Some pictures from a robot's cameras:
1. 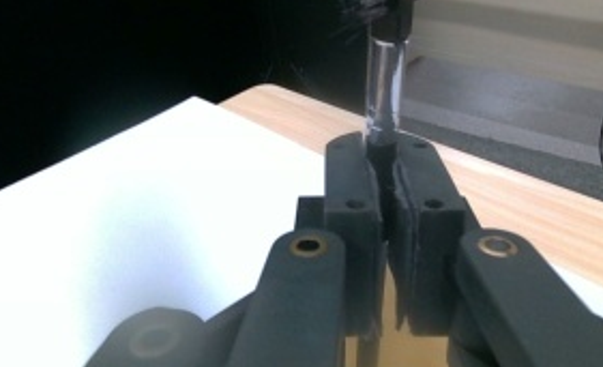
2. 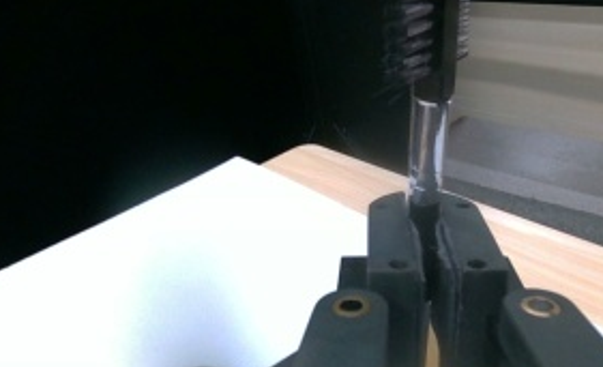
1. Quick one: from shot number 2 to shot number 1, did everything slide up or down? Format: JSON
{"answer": "up"}
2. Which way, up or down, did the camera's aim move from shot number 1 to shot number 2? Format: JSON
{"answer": "up"}
